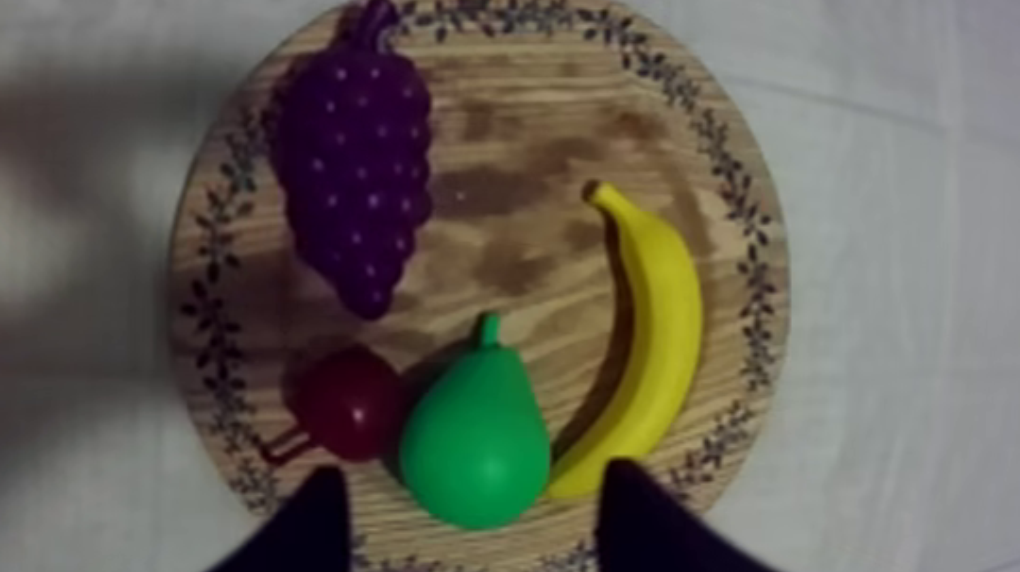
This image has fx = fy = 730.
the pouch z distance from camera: Pouch not found.
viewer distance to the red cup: No red cup in this image.
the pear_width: 67 millimeters.
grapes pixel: (354, 167)
